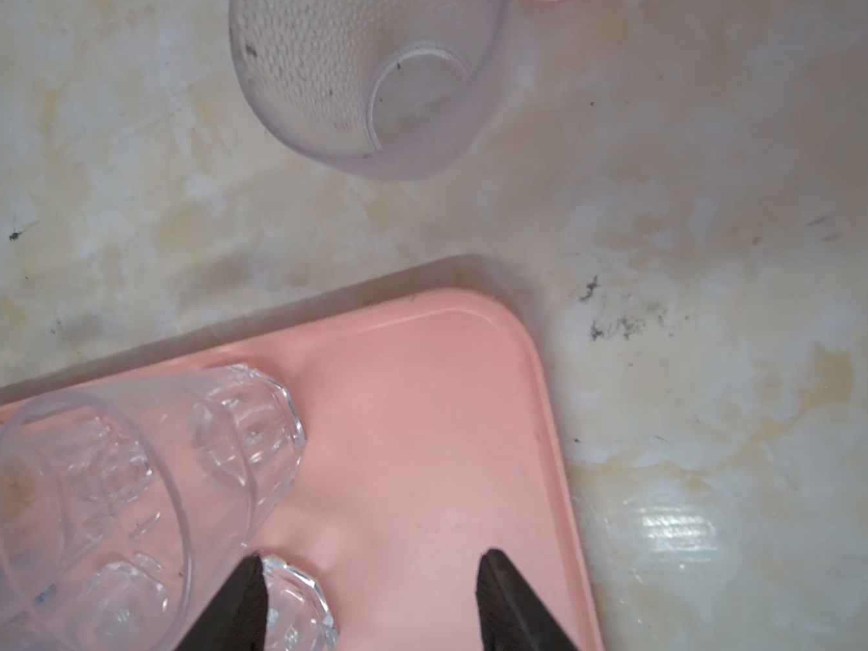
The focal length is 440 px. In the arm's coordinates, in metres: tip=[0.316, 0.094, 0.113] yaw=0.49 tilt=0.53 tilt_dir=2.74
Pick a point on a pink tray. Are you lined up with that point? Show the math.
Pink tray: at (429, 477)
Where the gripper would land: (444, 437)
Offset right in the picture: about -0.006 m
Offset up in the picture: about -0.018 m
Picture right, in the arm's axes = (cos(yaw), sin(yaw)) = (cos(0.49), sin(0.49)) = (0.882, 0.471)
Picture up, in the arm's axes = (-sin(yaw), cos(yaw)) = (-0.471, 0.882)
Move = offset right * picture right + offset up * picture up = -0.006 * (0.882, 0.471) + (-0.018) * (-0.471, 0.882) = (0.003, -0.019) m
New position = tip + move = (0.316, 0.094) + (0.003, -0.019) = (0.319, 0.075) m
Length of the move = sqrt(0.003^2 + (-0.019)^2) = 0.019 m
Lined up (within 0.02 m)? 0.019 < 0.02, so yes
